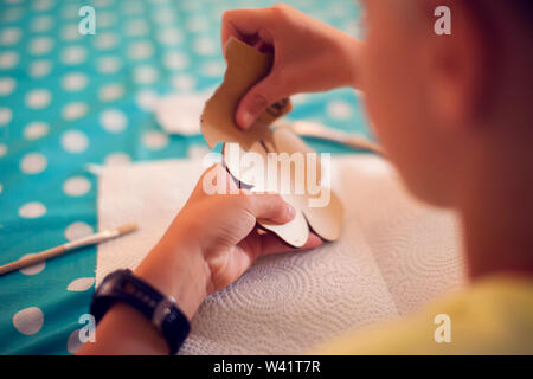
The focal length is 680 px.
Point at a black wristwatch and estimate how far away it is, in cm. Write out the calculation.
Pixel: (143, 304)
Endpoints: (101, 283), (190, 331)
Span in pixels = sqrt((190 - 101)^2 + (331 - 283)^2) = 101 px
True span: about 5.5 cm
Depth = focal length * true span / span in pixels = 680 * 5.5 / 101 = 37.0 cm
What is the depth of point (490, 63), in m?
0.290
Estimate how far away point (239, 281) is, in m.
0.425
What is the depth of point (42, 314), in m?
0.417
